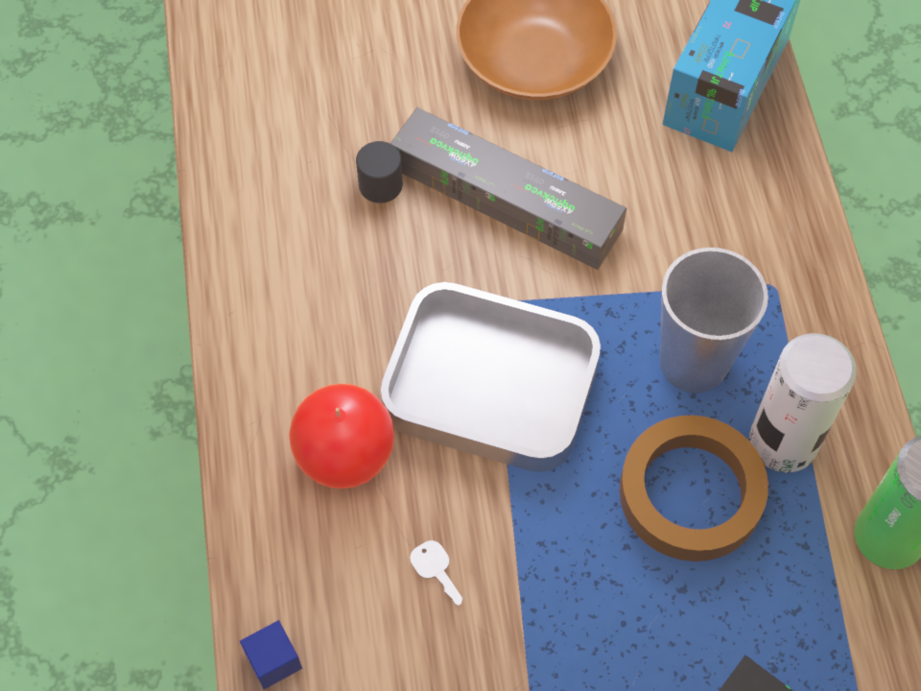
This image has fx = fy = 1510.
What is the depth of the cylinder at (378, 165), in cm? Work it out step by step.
Real size ≈ 5.1 cm
Edge pixels: (377, 141), (381, 202)
Size in pixels = √((381 − 377)² + (202 − 141)²) = 61 px
Depth = focal length × real size / size in pixels = 1510 × 5.1 / 61 = 126.2 cm
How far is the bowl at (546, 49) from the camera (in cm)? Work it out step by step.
Real size ≈ 13.3 cm
Edge pixels: (460, 49), (613, 49)
Size in pixels = 613 − 460 = 153 px
Depth = focal length × real size / size in pixels = 1510 × 13.3 / 153 = 131.3 cm
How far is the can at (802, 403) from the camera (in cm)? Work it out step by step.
Real size ≈ 5.1 cm
Edge pixels: (769, 387), (834, 419)
Size in pixels = √((834 − 769)² + (419 − 387)²) = 72 px
Depth = focal length × real size / size in pixels = 1510 × 5.1 / 72 = 107.0 cm
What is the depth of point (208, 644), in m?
1.712
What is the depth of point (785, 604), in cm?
110.3
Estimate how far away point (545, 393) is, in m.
1.179
